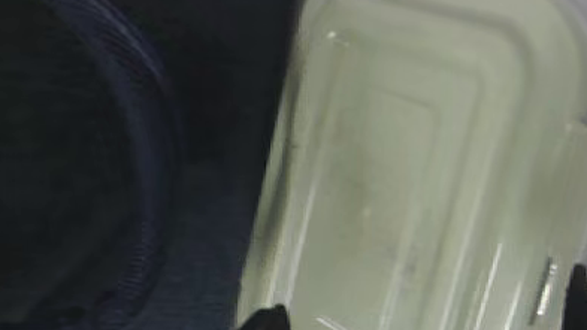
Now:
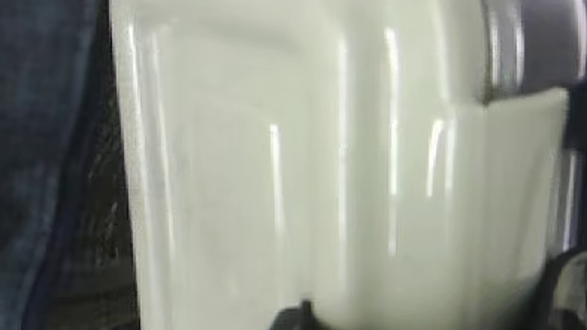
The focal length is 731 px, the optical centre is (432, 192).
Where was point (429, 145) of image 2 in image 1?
moved
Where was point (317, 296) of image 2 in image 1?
moved
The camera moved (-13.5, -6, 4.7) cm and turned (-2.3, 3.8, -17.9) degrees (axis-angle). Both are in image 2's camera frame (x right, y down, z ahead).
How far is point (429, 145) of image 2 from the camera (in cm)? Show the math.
In image 1: it moved, so can't triangulate
Estimated depth ≈ 9.4 cm
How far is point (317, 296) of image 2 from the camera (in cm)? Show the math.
In image 1: it moved, so can't triangulate
Estimated depth ≈ 11.1 cm
